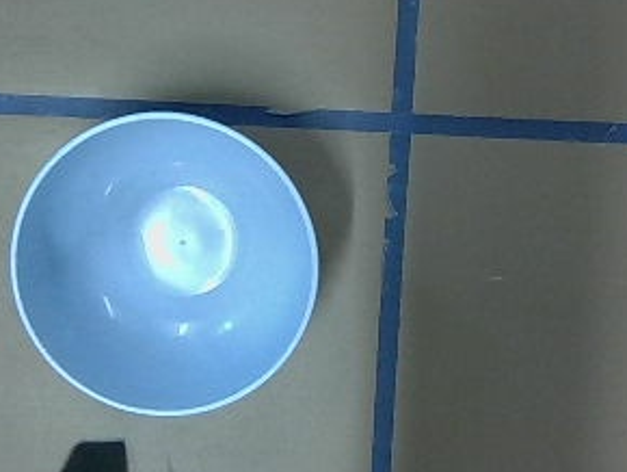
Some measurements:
[request] Can you tell how far point x=245, y=96 is from the camera? A rough figure will do.
[reply] 482 mm
[request] Distance, point x=245, y=96 to point x=7, y=362? A rough figure will do.
[reply] 181 mm
[request] Give me the direct distance from point x=113, y=130 to point x=258, y=349. A rough figure will do.
[reply] 119 mm
[request] the depth at point x=113, y=130? A rough figure will do.
[reply] 434 mm
[request] How much distance separates the camera from point x=411, y=289? A rough figure will do.
[reply] 498 mm
[request] If I'm looking through this camera, how far away is point x=385, y=369? A rough figure will do.
[reply] 506 mm
[request] Distance of point x=258, y=349 from the lens? A rough figure will do.
[reply] 465 mm
[request] How far off is point x=7, y=362 from whoever took this picture? A rough figure will do.
[reply] 512 mm
